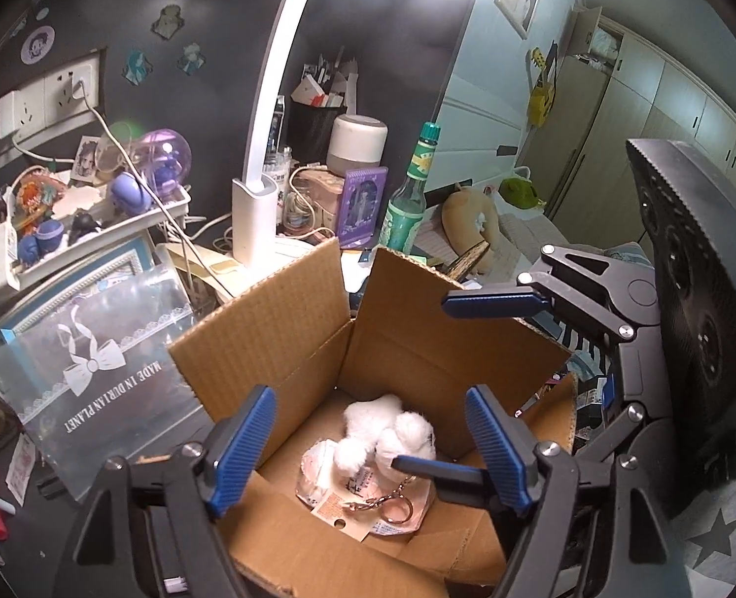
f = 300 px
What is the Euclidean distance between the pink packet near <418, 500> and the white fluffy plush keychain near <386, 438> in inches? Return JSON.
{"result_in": 2.8}

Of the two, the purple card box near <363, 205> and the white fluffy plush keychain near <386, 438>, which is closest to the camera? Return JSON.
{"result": "white fluffy plush keychain"}

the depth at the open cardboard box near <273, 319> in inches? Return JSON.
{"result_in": 6.6}

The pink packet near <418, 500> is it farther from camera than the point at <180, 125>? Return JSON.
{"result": false}

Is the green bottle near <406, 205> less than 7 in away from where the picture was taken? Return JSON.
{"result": false}

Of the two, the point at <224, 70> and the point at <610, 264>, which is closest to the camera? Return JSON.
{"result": "point at <610, 264>"}

